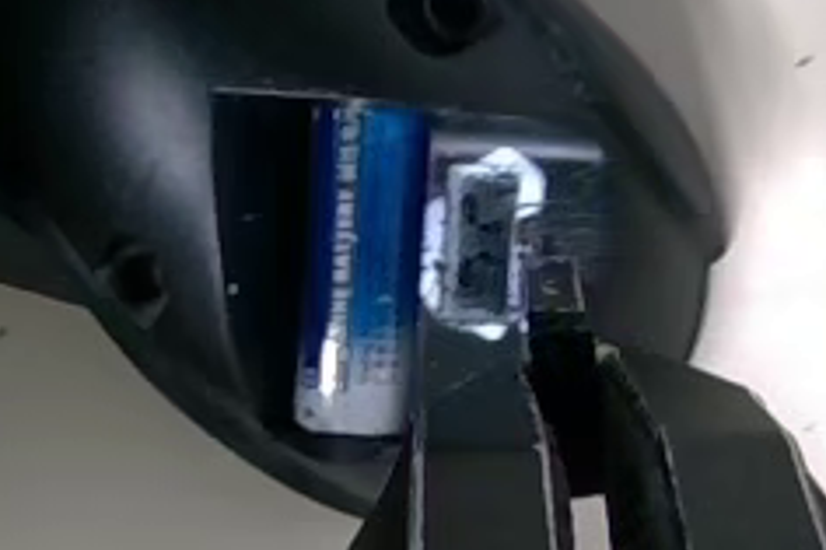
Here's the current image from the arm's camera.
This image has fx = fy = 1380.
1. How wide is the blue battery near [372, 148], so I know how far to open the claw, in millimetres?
10 millimetres
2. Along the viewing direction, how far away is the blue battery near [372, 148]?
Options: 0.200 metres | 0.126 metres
0.126 metres
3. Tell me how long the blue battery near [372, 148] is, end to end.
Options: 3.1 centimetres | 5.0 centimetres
3.1 centimetres
